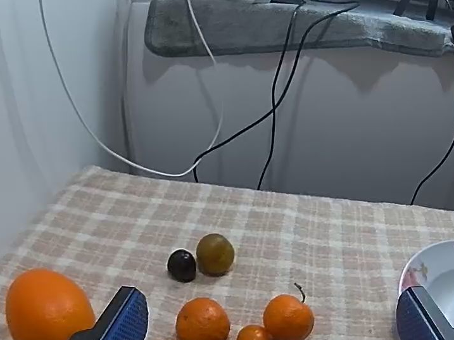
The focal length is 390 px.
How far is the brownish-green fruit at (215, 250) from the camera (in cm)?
34.4
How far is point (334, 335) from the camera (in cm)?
28.6
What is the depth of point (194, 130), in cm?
59.9
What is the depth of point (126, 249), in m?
0.348
